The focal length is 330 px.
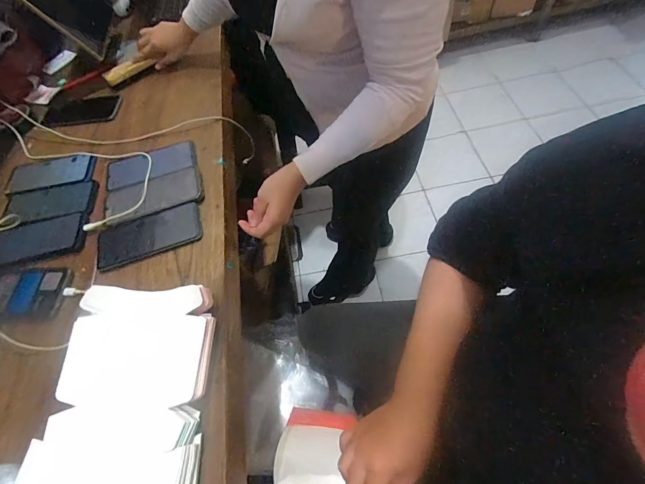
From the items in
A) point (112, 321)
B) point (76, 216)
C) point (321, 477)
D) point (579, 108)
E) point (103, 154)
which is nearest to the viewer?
point (112, 321)

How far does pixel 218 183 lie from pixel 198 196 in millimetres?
41

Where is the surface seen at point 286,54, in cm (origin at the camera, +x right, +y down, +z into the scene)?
(-5.4, -28.6, 50.8)

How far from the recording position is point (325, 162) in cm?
48.6

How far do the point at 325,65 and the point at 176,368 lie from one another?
0.47 metres

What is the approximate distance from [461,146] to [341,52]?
118.1 cm

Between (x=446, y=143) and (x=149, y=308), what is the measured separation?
4.632 feet

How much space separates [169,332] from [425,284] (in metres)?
0.33

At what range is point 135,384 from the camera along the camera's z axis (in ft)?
1.32

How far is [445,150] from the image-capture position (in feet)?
4.93

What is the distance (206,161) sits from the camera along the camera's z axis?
23.40 inches

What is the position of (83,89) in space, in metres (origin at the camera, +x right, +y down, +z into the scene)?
(-0.528, -0.336, 0.735)

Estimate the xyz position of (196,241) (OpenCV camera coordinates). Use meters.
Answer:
(-0.194, 0.000, 0.515)

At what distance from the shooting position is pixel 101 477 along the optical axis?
35.3 cm

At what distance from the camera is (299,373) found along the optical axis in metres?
0.81

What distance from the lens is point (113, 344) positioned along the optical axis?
0.42 m

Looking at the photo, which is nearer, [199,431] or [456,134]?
[199,431]

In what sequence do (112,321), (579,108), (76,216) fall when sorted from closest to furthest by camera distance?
(112,321)
(76,216)
(579,108)

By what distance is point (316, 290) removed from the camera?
3.889 feet

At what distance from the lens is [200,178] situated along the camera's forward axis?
57.7cm

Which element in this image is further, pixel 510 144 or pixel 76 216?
pixel 510 144

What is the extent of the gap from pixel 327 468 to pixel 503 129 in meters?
1.48

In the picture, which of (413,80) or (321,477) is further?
(321,477)
